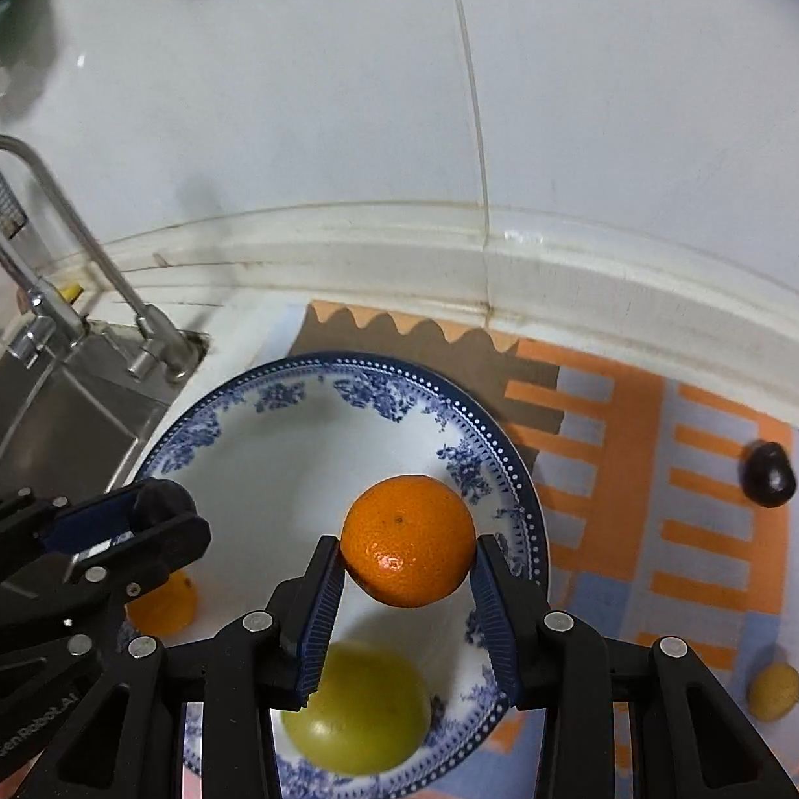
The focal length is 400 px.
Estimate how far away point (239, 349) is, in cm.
24.8
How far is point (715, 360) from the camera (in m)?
0.168
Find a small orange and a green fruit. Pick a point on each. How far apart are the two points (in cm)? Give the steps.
Small orange: at (409, 535), depth ≈ 10.4 cm
Green fruit: at (366, 719), depth ≈ 9.1 cm
Offset in the image plane ≈ 5.4 cm
Depth offset = 10.4 - 9.1 = 1.3 cm
Straight-line distance = sqrt(offset in the image plane^2 + depth offset^2) = sqrt(5.4^2 + 1.3^2) = 5.6 cm
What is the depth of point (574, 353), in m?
0.188
